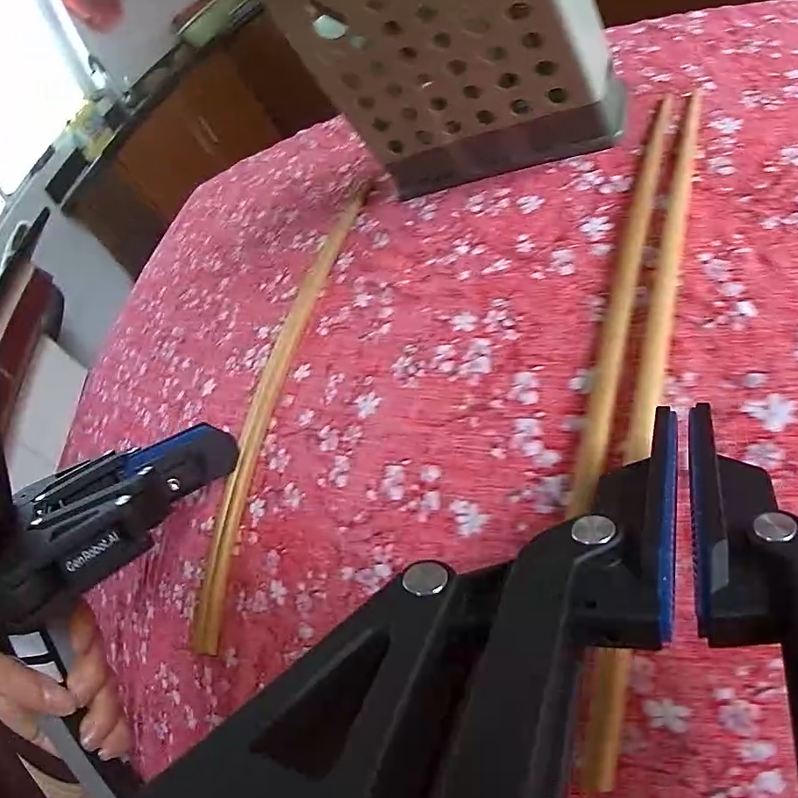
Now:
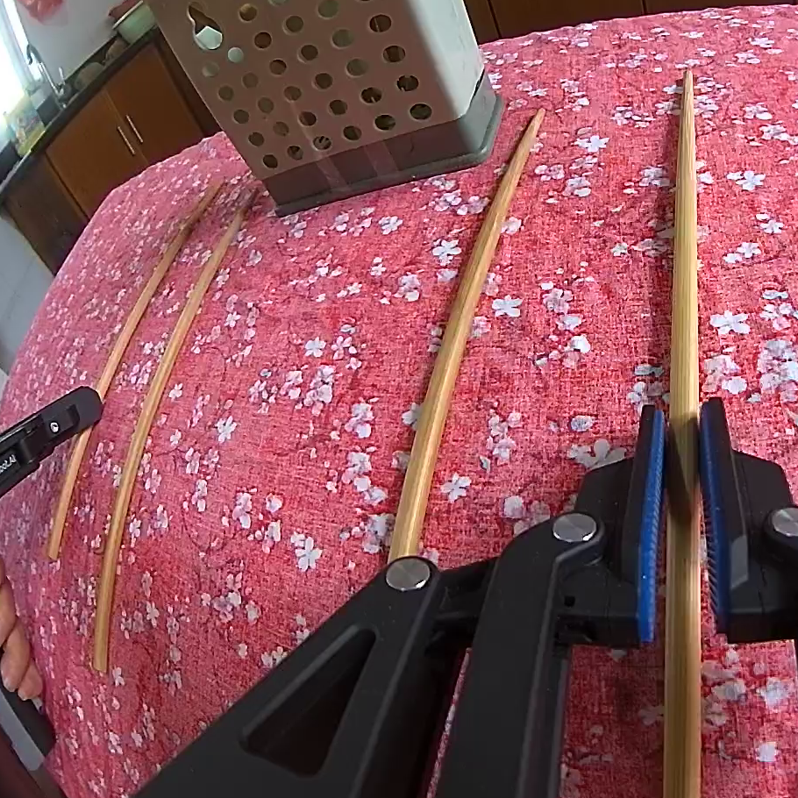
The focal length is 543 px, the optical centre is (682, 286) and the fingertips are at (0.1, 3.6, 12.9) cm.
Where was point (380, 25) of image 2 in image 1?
[518, 13]
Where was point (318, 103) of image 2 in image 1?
[451, 88]
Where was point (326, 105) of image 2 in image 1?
[459, 90]
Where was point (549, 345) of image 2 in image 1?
[715, 310]
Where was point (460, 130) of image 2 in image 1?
[597, 113]
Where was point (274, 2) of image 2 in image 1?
out of view
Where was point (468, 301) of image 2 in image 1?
[628, 273]
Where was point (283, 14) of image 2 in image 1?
[414, 3]
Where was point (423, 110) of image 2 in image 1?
[560, 93]
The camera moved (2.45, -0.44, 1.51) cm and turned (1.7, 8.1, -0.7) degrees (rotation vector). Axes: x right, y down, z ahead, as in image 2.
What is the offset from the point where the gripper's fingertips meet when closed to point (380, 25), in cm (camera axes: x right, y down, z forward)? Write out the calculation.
Same point in image 1: (518, 13)
Lens distortion: too large to triangulate
Depth by eye: about 16.2 cm
Right of the camera: about -11.2 cm
Down from the camera: about -9.7 cm
From the fingertips = (right, down, depth) - fingertips = (-11.2, -9.7, 16.2) - (0.1, 3.6, 12.9) = (-11.3, -13.3, 3.3) cm
Between the fingers? no
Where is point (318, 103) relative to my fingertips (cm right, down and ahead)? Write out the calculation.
Same point in image 1: (451, 88)
Lens distortion: too large to triangulate
Depth by eye: about 18.0 cm
Right of the camera: about -15.2 cm
Down from the camera: about -7.7 cm
From the fingertips = (right, down, depth) - fingertips = (-15.2, -7.7, 18.0) - (0.1, 3.6, 12.9) = (-15.3, -11.3, 5.1) cm
Between the fingers? no
